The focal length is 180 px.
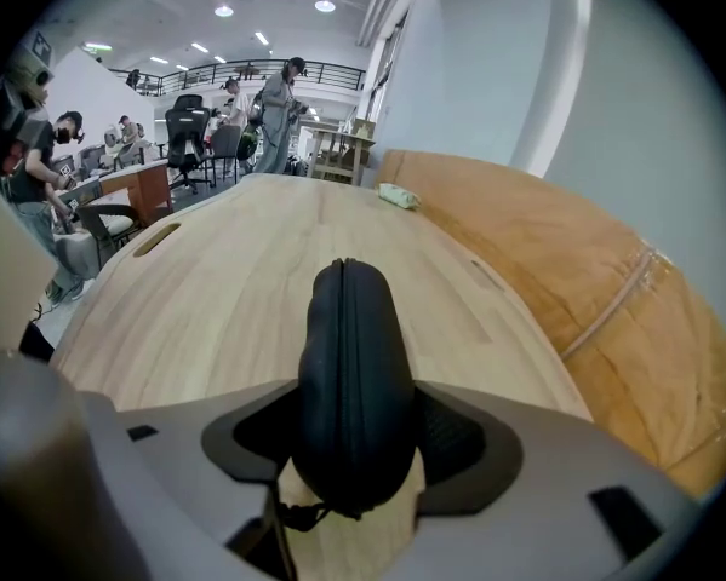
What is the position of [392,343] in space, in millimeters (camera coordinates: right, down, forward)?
(17, 31, 105)

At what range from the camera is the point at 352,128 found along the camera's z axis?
75.87 inches

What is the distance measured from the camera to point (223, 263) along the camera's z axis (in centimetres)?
19.7

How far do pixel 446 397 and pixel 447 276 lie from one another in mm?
284

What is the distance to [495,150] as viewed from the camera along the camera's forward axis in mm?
438

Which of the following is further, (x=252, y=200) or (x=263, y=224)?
(x=252, y=200)

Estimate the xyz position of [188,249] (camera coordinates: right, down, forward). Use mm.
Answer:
(-250, -59, 195)

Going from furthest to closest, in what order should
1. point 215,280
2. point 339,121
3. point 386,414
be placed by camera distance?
1. point 339,121
2. point 215,280
3. point 386,414

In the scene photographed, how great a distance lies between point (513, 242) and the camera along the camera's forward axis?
1.235 feet

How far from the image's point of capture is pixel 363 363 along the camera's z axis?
0.297 feet

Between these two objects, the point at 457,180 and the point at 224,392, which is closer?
the point at 224,392

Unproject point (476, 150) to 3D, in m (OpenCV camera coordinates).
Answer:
(0.426, -0.515, 0.516)

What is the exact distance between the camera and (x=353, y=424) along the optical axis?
0.070 metres

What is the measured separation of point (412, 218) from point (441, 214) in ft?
0.501

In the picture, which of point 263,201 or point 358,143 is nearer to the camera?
point 263,201

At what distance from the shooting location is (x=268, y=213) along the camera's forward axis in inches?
13.41

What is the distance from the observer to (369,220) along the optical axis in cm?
44.2

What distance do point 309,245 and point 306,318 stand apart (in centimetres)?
15.2

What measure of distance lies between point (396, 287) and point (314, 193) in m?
0.476

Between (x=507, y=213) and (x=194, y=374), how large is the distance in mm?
642

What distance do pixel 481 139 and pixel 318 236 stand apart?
28.08 inches

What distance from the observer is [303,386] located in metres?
0.086

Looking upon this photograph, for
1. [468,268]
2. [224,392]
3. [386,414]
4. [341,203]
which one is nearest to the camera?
[386,414]
